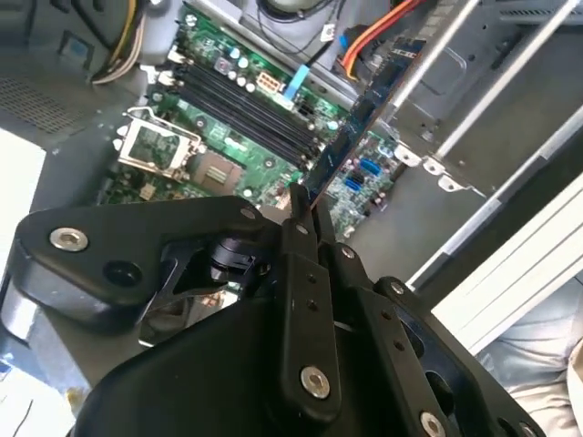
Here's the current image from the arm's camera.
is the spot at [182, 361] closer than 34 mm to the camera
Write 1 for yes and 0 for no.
0
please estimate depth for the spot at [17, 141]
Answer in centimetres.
approx. 20.0 cm
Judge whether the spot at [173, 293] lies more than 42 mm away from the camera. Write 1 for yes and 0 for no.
1
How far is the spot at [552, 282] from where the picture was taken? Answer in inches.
approx. 18.7 in
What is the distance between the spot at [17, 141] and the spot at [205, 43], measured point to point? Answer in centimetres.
approx. 16.9 cm
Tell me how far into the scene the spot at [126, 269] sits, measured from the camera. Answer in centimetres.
approx. 7.2 cm
